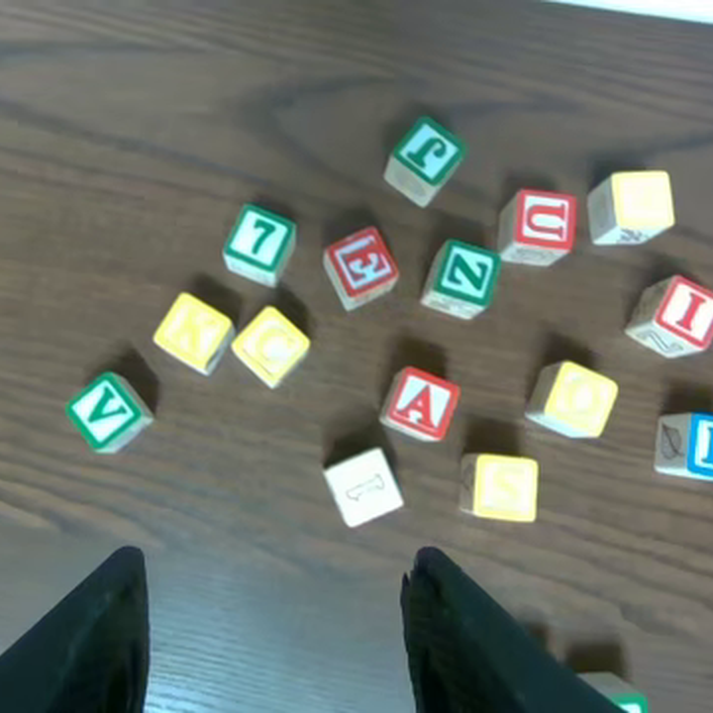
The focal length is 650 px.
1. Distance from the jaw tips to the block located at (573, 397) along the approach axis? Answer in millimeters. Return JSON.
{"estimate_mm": 209}
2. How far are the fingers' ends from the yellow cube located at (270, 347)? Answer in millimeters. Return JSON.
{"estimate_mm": 235}
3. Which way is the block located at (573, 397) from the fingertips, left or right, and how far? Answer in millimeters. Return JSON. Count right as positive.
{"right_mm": 150}
